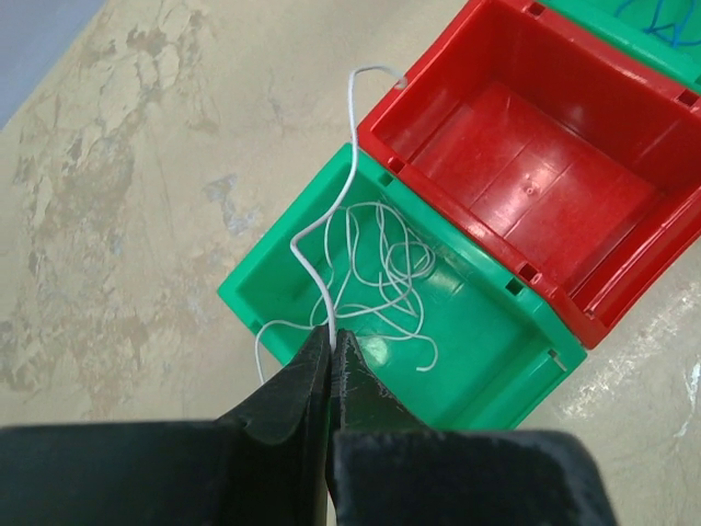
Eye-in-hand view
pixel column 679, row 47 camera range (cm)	27.5
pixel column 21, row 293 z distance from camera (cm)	39.8
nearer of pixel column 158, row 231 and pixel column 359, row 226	pixel column 359, row 226
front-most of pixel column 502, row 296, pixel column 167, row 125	pixel column 502, row 296
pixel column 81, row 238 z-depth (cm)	38.8
